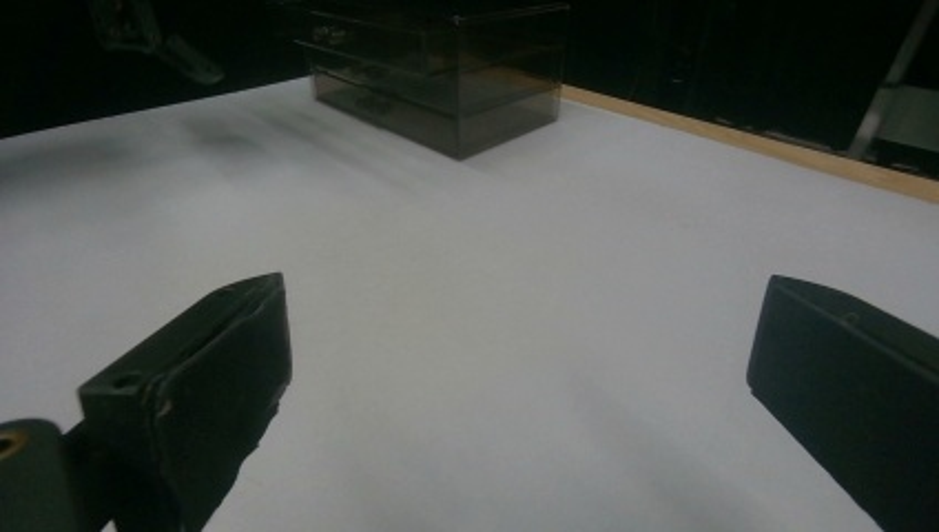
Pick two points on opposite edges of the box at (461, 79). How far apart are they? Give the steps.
Physical size ≈ 24.8 cm
Edge pixels: (316, 78), (560, 81)
Apparent size = √((560 − 316)² + (81 − 78)²) = 244 px
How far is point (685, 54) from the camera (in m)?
1.516
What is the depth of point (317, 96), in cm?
51.4
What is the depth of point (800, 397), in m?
0.083
